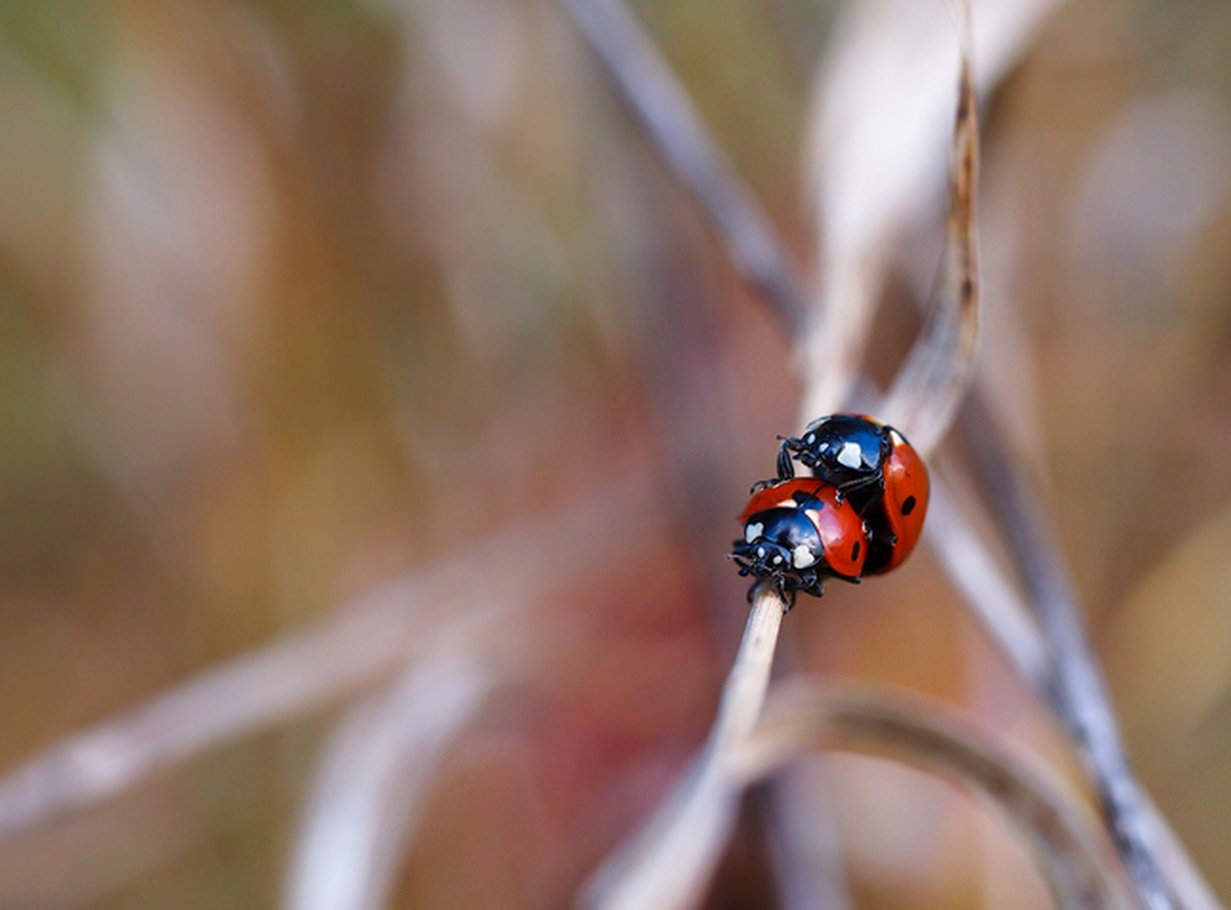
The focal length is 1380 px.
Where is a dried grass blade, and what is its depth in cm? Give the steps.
Position in the image: (949, 306)
Edge pixels: (922, 451), (968, 39)
Size in pixels = √((968 - 922)² + (451 - 39)²) = 415 px
True size ≈ 1.4 cm
Distance from the camera = focal length × true size / size in pixels = 1380 × 1.4 / 415 = 4.7 cm
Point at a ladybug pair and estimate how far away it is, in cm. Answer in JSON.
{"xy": [834, 506], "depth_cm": 5.5}
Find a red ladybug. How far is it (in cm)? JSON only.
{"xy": [867, 479], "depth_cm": 5.3}
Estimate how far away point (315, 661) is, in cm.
6.9
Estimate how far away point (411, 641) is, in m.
0.073
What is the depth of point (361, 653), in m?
0.071
